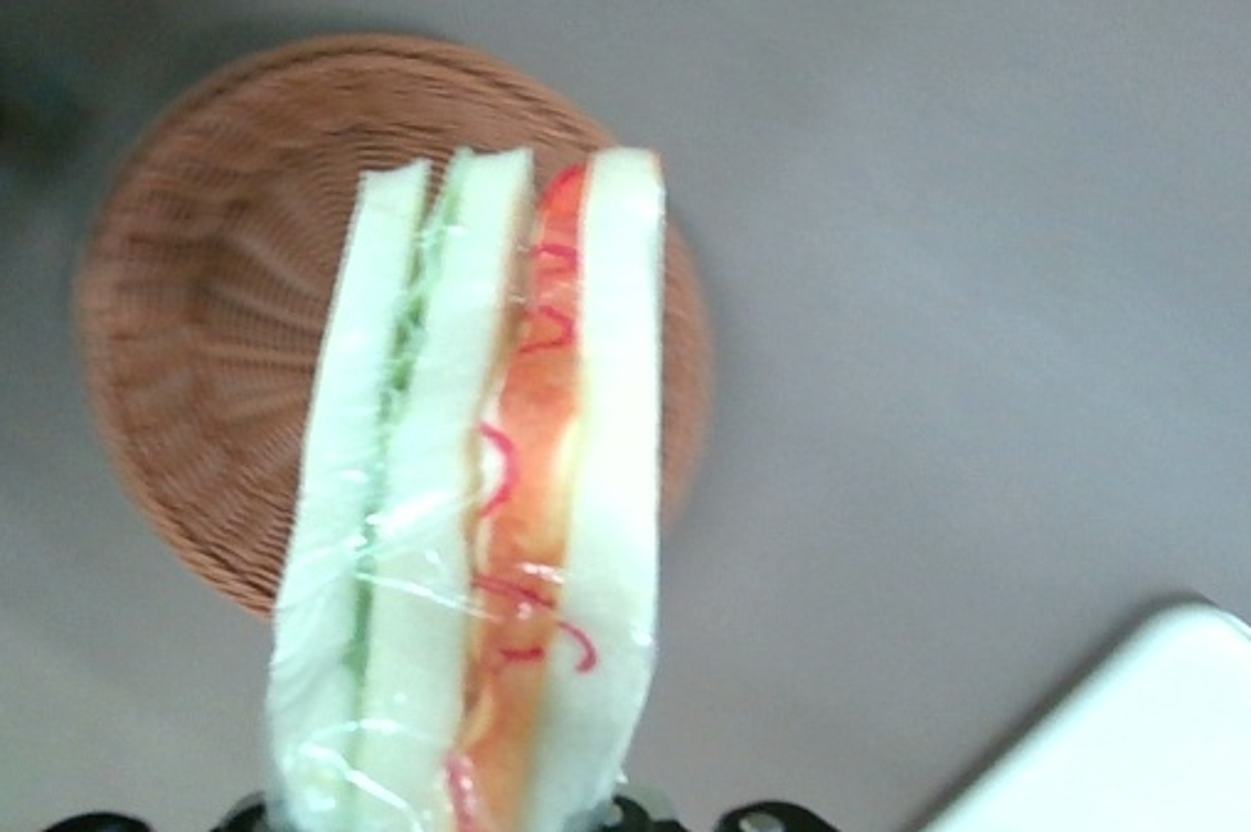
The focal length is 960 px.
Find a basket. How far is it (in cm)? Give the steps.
Pixel: (200, 306)
Opposite edges: (125, 487), (446, 44)
Span in pixels = sqrt((446 - 125)^2 + (487 - 44)^2) = 547 px
True span: about 26.0 cm
Depth = focal length * true span / span in pixels = 960 * 26.0 / 547 = 45.6 cm
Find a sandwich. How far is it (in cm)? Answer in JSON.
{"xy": [483, 555], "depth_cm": 11.4}
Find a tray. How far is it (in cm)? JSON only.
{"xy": [1183, 798], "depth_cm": 53.3}
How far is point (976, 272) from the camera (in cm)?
45.9
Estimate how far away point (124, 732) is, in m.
0.566
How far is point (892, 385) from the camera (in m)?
0.478
